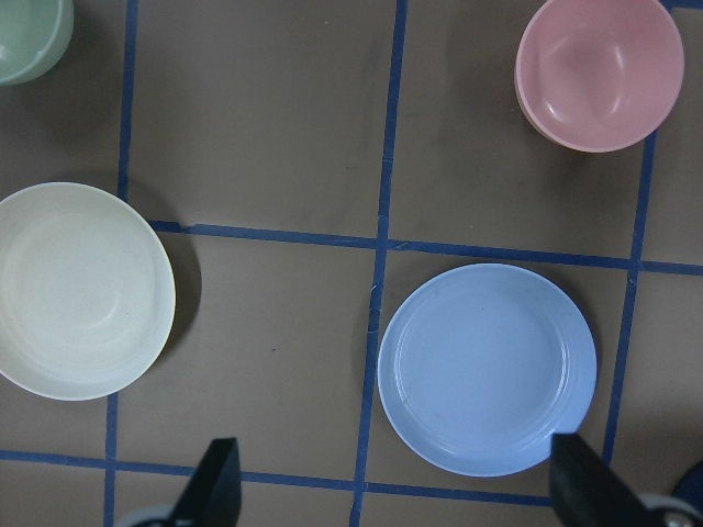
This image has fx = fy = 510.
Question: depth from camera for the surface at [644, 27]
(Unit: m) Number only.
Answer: 0.426

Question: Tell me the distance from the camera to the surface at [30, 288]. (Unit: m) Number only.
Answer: 0.481

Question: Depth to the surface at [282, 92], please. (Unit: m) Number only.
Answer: 0.469

